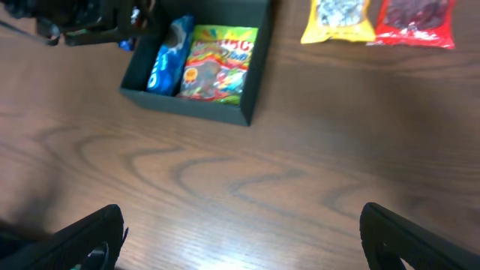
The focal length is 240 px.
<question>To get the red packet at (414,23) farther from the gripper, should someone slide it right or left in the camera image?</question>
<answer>right</answer>
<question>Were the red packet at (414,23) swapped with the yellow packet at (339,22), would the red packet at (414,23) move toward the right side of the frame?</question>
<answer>no</answer>
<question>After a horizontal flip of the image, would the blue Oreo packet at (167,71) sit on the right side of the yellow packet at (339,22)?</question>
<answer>yes</answer>
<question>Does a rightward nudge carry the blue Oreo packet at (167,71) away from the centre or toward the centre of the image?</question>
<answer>toward the centre</answer>
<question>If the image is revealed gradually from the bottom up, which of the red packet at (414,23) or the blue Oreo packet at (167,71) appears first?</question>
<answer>the blue Oreo packet</answer>
